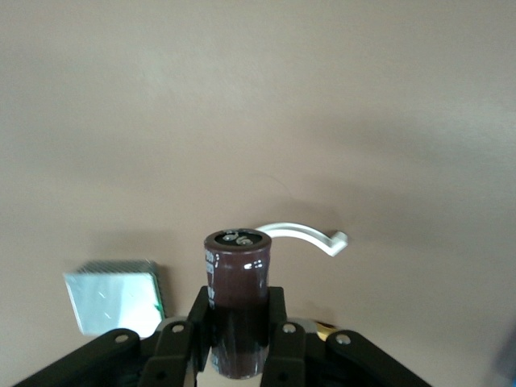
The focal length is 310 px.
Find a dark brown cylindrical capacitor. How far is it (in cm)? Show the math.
Pixel: (237, 253)
Opposite edges: (210, 303), (267, 303)
Size in the image = 267 - 210 = 57 px
True size ~ 2.5 cm
Distance = focal length * true size / size in the image = 310 * 2.5 / 57 = 13.6 cm
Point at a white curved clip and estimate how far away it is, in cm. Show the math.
Pixel: (334, 245)
Opposite edges: (256, 229), (347, 245)
Size in the image = sqrt((347 - 256)**2 + (245 - 229)**2) = 92 px
True size ~ 11.3 cm
Distance = focal length * true size / size in the image = 310 * 11.3 / 92 = 38.1 cm
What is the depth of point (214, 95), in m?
0.370
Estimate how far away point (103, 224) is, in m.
0.438
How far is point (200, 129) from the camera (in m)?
0.383
